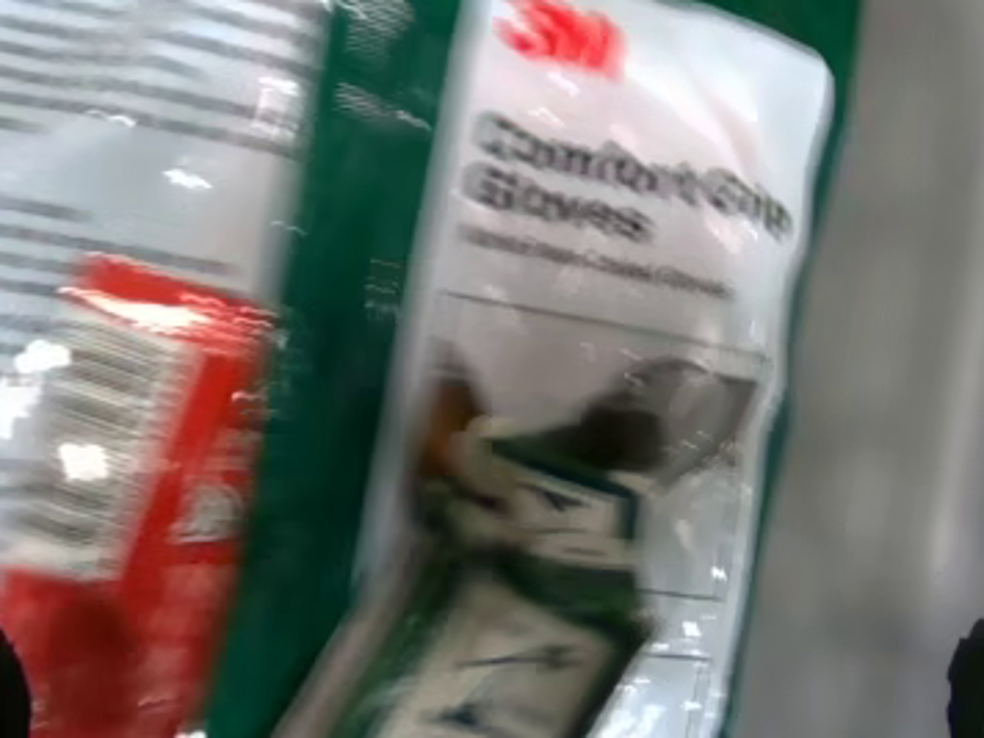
**Question:** Would you mind estimating how wide the barcode is? I need it in cm. Just the number.
**Answer:** 1.3

**Question:** What's the physical length of the barcode? I need it in cm. Just the number.
**Answer:** 3.3

**Question:** How far is the barcode from where the picture was taken? I need it in cm. Just the number.
**Answer:** 11.9

